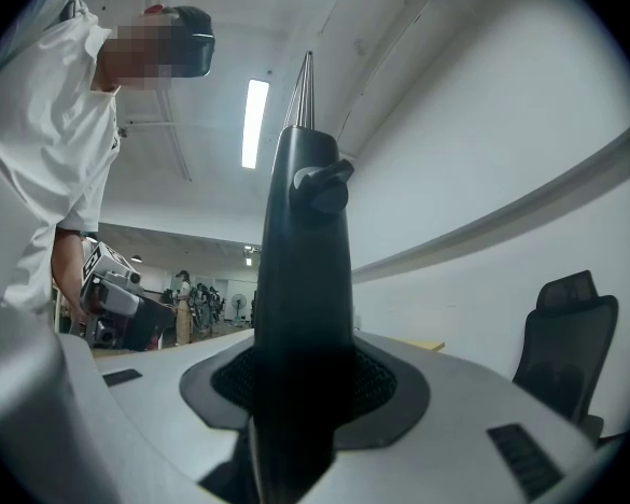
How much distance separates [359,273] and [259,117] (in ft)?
7.54

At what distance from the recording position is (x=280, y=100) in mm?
1556

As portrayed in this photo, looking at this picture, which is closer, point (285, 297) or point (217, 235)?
point (285, 297)

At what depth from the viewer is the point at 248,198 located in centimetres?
330.4

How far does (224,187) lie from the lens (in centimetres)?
314.4

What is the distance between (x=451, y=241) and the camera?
3.715 ft

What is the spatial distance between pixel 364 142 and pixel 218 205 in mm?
2982

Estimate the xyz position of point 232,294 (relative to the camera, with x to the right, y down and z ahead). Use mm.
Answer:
(-2859, 1491, 5149)

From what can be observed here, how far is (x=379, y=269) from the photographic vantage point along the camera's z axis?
1894 millimetres

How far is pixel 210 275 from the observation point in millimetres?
5091

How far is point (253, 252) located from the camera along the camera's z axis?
5233mm

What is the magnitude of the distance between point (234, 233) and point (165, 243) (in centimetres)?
400.1

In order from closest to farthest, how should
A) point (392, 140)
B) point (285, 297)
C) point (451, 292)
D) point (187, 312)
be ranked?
1. point (285, 297)
2. point (451, 292)
3. point (392, 140)
4. point (187, 312)

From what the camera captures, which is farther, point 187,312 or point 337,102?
point 187,312

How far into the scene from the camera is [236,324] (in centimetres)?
498.0

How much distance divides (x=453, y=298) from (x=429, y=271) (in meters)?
0.32

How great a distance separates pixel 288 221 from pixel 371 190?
2.19 m

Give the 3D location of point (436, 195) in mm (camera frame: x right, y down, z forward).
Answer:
(1037, -472, 1169)

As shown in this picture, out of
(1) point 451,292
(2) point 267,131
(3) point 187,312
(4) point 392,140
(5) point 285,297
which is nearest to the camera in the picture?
(5) point 285,297

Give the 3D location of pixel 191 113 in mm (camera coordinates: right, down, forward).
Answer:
(-1781, -2029, 1543)

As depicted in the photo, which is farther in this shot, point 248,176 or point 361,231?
point 248,176

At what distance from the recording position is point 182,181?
2790 mm

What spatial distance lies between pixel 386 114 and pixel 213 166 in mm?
3053
